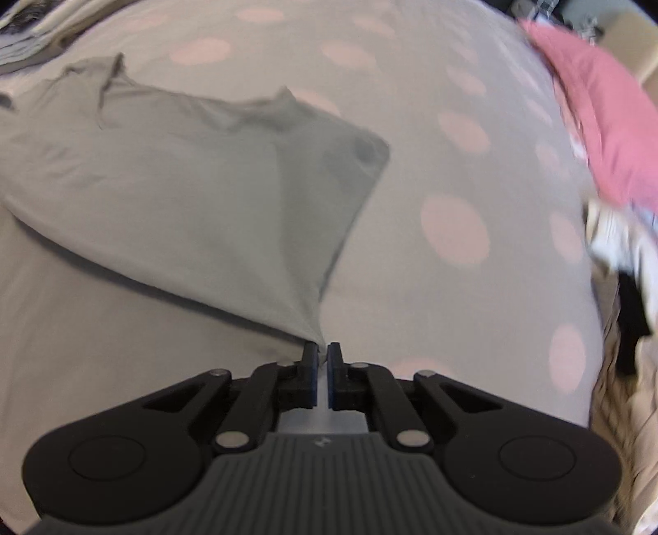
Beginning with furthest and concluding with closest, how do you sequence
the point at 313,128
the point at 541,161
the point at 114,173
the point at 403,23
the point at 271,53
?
the point at 403,23 > the point at 541,161 > the point at 271,53 > the point at 313,128 > the point at 114,173

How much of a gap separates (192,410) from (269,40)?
0.41 meters

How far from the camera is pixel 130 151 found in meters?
0.20

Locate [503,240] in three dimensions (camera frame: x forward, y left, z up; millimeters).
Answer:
(252, -166, 35)

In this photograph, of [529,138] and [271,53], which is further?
[529,138]

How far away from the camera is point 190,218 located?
194 millimetres

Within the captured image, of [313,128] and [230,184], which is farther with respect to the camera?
[313,128]

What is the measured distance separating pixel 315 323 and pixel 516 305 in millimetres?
178

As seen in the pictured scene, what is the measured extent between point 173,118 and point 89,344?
7.87 inches

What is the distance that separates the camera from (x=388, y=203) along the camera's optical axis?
0.23 meters

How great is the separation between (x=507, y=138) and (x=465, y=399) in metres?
0.39

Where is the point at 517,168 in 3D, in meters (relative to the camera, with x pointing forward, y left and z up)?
(0.303, -0.232, 0.133)

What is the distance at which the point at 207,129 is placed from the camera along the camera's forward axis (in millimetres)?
227

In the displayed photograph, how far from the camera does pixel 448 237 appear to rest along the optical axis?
23.8 centimetres

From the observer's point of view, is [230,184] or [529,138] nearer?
[230,184]

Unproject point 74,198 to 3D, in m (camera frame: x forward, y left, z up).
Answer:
(0.179, 0.200, 0.064)

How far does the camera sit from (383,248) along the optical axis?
0.22 m

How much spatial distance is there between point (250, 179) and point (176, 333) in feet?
0.40

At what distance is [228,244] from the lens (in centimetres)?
19.2

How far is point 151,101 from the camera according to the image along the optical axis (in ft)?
0.75

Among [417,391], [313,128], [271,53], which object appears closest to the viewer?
[417,391]

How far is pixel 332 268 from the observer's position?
0.21m

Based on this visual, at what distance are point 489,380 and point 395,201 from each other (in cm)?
15.9
